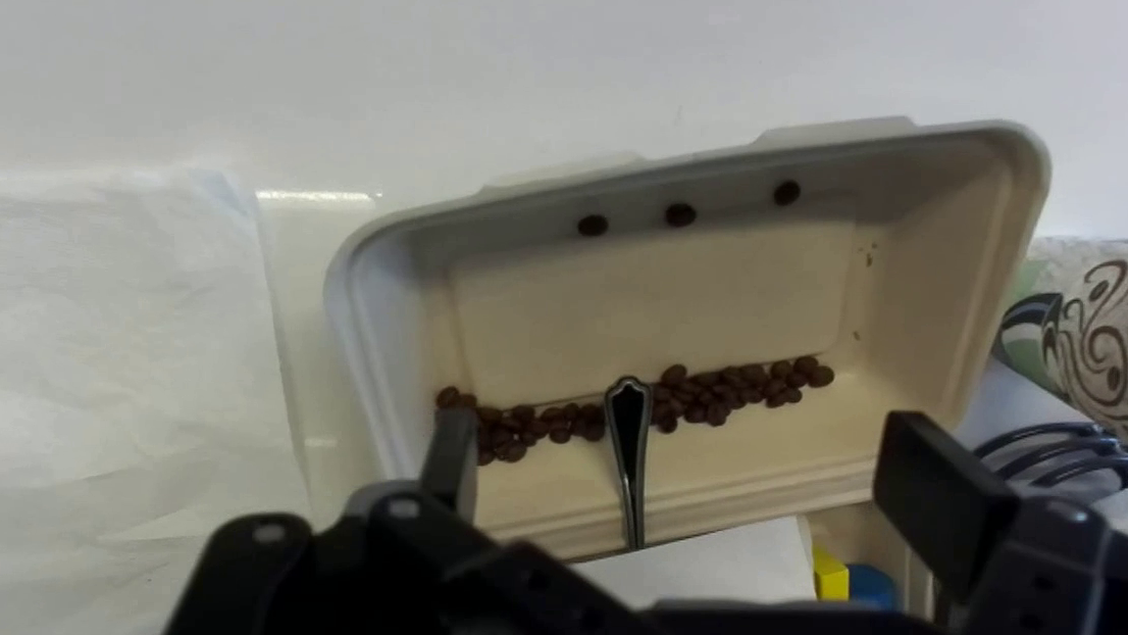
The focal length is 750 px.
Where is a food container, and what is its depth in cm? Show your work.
Pixel: (513, 309)
Edges: (363, 404), (1009, 279)
Apparent span = sqrt((1009 - 363)^2 + (404 - 279)^2) = 658 px
Real span: about 23.7 cm
Distance from the camera = focal length * real span / apparent span = 750 * 23.7 / 658 = 27.0 cm
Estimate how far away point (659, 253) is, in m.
0.289
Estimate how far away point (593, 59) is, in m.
0.290
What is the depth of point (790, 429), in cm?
33.1
